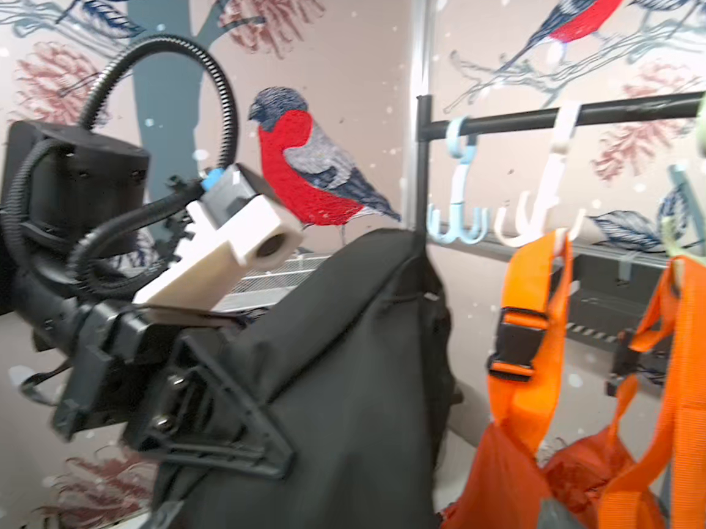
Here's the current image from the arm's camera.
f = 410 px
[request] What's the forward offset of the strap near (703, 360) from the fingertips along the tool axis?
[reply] 166 millimetres
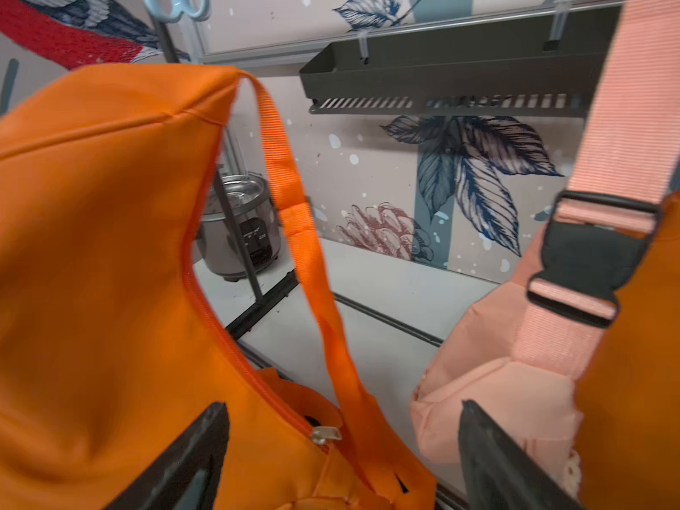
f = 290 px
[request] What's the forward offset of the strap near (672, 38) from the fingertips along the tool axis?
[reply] 91 millimetres
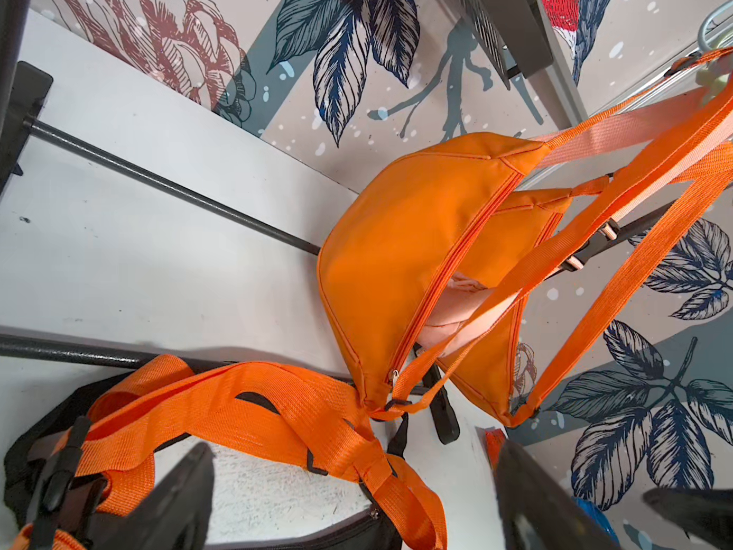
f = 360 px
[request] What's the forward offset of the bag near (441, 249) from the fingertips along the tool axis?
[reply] 259 millimetres
